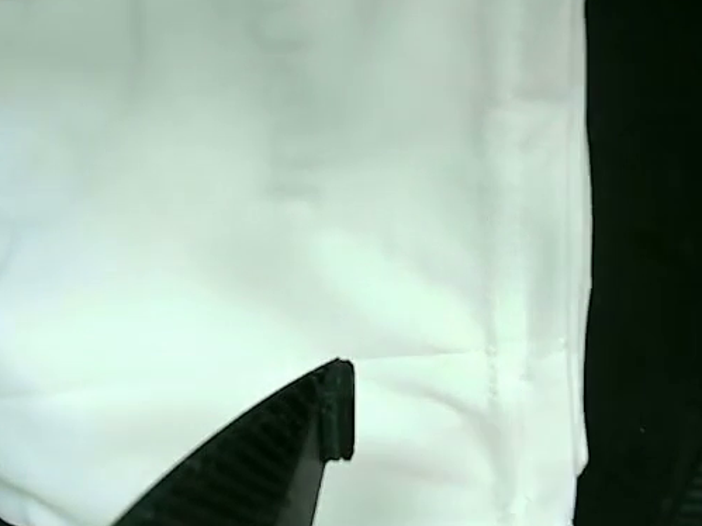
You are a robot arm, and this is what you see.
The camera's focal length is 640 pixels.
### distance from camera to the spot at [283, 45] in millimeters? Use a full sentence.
The spot at [283, 45] appears at a camera distance of 203 millimetres.

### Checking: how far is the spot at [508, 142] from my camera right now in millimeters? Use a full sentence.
The camera sees the spot at [508, 142] at a depth of 196 millimetres.

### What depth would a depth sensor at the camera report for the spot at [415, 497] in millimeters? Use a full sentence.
The image puts the spot at [415, 497] at a depth of 214 millimetres.

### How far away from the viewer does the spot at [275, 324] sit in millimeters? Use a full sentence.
Measured from the camera, the spot at [275, 324] is 215 millimetres away.

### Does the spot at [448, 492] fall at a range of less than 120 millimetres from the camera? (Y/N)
N

